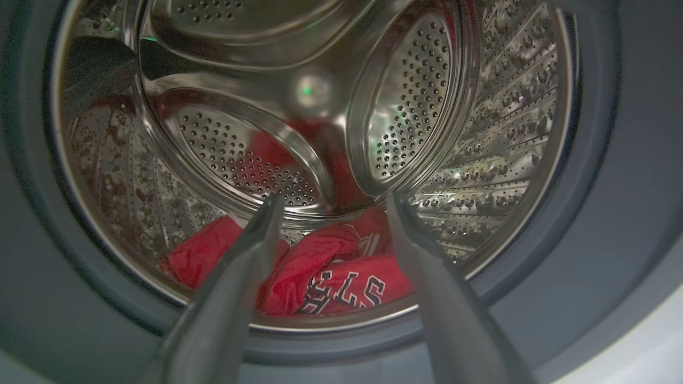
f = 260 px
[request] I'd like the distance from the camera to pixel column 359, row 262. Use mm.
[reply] 325
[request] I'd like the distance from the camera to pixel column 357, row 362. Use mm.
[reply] 219
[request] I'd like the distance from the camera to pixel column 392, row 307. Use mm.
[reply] 255
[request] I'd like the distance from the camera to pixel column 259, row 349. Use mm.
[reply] 219
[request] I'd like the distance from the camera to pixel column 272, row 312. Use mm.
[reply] 270
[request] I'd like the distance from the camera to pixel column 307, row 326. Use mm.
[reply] 249
